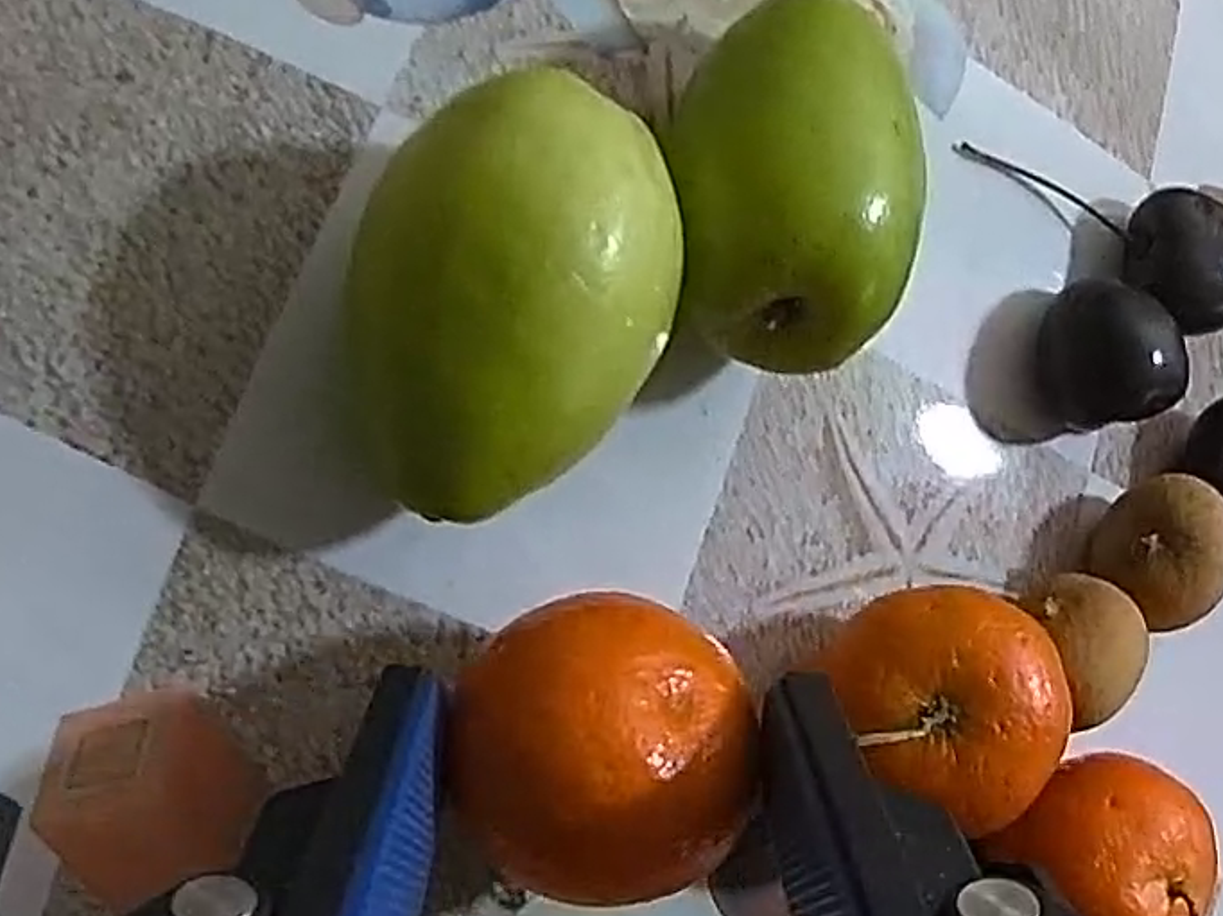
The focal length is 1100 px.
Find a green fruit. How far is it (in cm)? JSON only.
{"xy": [517, 255], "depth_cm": 11.7}
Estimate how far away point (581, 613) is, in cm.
12.3
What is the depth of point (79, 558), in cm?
13.0
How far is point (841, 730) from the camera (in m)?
0.106
